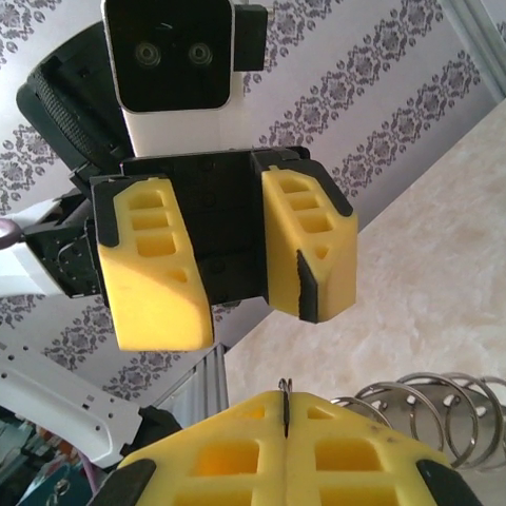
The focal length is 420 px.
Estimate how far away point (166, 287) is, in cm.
10.9
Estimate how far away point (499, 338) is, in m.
0.407
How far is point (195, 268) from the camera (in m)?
0.116
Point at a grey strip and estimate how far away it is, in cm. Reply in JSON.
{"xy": [399, 32], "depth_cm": 69.3}
